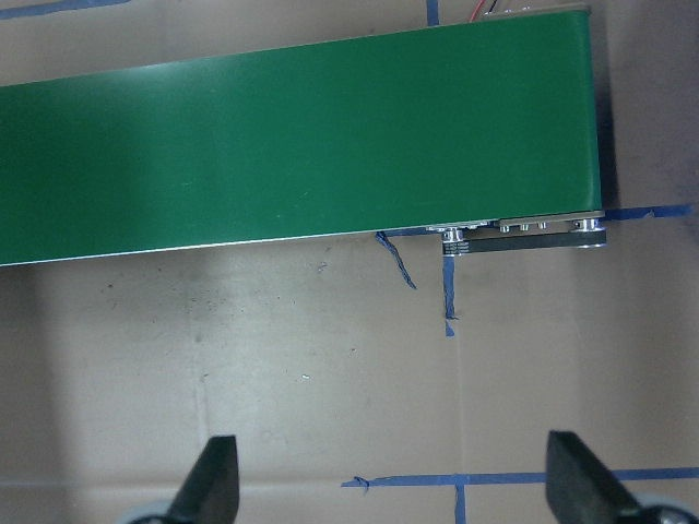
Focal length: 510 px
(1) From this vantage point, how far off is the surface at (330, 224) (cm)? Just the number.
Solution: 40.6
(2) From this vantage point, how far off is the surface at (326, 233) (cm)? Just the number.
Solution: 40.6
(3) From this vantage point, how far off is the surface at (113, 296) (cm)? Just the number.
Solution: 50.5
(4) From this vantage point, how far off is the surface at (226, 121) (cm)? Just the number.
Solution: 41.2
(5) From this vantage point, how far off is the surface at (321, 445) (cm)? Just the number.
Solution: 49.5
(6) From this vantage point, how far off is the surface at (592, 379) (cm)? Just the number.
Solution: 46.4
